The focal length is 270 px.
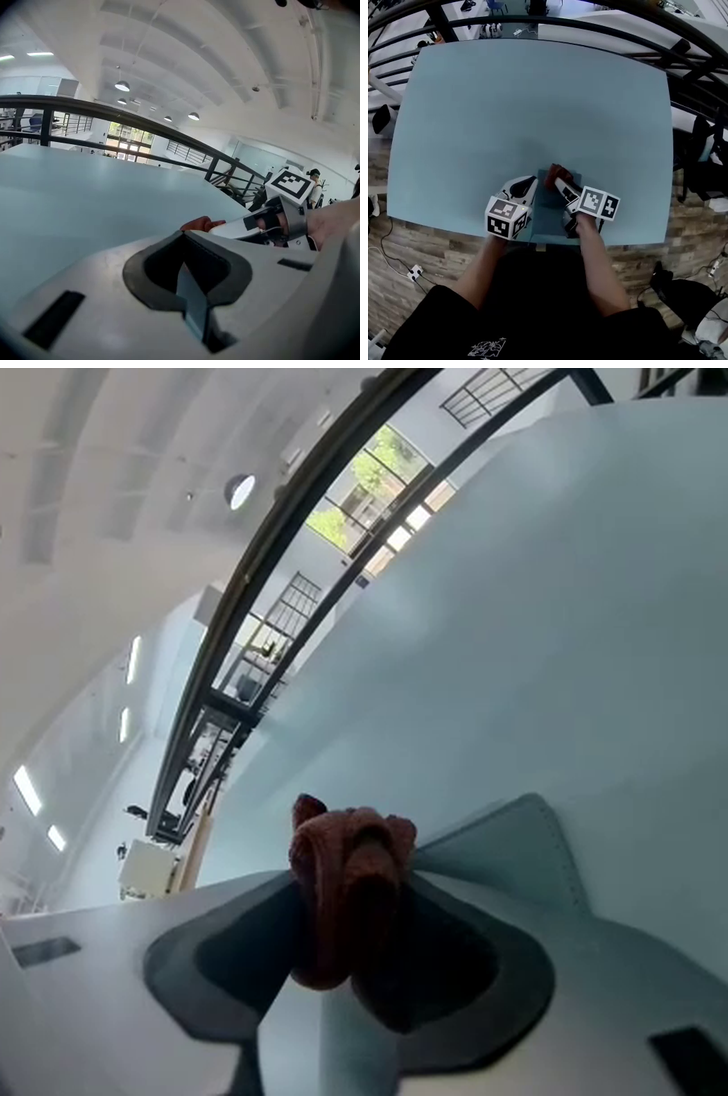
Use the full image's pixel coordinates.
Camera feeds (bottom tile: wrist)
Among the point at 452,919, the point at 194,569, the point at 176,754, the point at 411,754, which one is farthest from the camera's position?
the point at 194,569

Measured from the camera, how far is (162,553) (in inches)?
126.37

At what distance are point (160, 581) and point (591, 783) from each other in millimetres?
4723

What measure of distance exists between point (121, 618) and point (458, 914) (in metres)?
3.898

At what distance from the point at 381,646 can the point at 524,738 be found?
0.757 ft

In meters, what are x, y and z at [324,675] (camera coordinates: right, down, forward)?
(-0.065, -0.096, 0.448)

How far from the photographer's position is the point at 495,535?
0.760 feet

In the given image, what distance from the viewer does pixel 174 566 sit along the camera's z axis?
10.998ft

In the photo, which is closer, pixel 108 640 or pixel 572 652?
pixel 572 652

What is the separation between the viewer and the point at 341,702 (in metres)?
0.333

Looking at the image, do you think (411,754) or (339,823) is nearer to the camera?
(339,823)

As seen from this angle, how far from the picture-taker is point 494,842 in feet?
0.342

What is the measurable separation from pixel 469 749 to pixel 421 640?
0.142 m

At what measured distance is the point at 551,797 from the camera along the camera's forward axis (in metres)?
0.098

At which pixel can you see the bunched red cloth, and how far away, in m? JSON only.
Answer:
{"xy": [350, 860], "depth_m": 0.083}

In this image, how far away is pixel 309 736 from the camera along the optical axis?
36.5 cm

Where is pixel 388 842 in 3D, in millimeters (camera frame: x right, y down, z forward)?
(9, 40, 94)

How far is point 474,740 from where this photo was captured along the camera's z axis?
0.484ft
